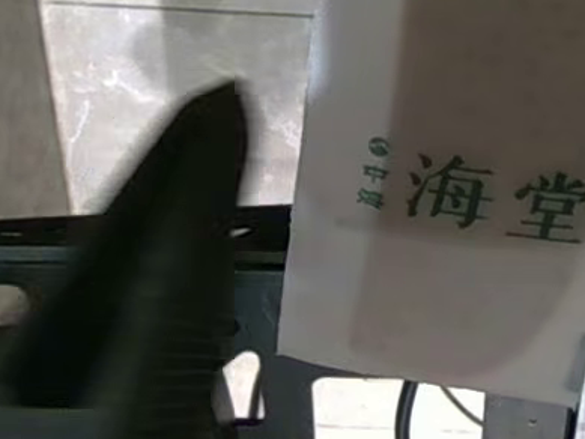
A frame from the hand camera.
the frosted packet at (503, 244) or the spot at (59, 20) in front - the frosted packet at (503, 244)
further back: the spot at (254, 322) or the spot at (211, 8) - the spot at (211, 8)
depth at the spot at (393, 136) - 4.1 inches
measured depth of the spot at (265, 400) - 12.8 inches
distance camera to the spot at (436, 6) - 3.7 inches
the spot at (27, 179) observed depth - 42.9 inches
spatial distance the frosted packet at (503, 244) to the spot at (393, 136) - 0.7 inches
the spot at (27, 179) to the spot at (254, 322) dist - 32.7 inches
